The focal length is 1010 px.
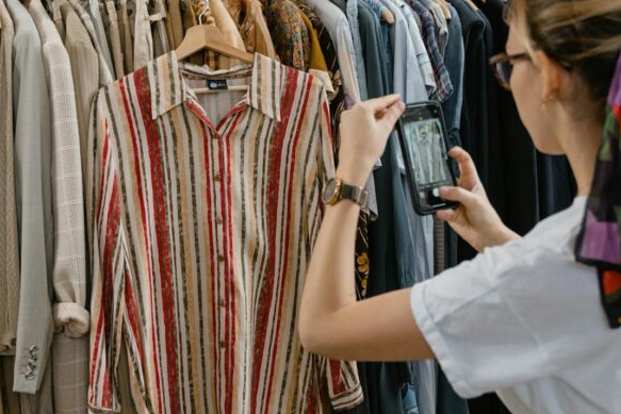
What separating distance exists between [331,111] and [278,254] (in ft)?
1.13

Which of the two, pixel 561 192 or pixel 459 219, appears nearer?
pixel 459 219

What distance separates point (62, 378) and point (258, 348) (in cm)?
41

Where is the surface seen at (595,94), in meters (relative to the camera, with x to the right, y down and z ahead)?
(0.32, -0.13, 1.17)

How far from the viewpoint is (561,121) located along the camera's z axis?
3.94 feet

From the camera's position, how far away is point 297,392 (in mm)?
2144

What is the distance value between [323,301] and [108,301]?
2.66ft

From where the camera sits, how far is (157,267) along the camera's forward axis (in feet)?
6.69

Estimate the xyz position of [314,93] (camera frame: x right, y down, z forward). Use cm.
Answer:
(1, -23, 208)

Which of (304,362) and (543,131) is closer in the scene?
(543,131)

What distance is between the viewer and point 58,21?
2068mm

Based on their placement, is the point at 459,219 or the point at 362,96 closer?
the point at 459,219

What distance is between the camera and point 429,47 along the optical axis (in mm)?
2235

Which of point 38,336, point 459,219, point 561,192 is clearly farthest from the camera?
point 561,192

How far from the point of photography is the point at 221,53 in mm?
2092

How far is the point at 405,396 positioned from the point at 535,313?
3.80 feet

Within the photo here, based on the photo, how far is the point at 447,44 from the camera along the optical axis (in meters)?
2.28

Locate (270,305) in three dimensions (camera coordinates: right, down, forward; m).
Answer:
(-0.09, 0.21, 2.12)

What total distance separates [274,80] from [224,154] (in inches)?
7.2

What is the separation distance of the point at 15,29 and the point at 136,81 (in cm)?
27

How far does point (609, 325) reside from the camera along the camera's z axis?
3.57ft

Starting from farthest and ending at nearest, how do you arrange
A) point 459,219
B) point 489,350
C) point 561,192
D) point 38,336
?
point 561,192 → point 38,336 → point 459,219 → point 489,350

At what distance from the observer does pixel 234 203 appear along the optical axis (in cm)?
205
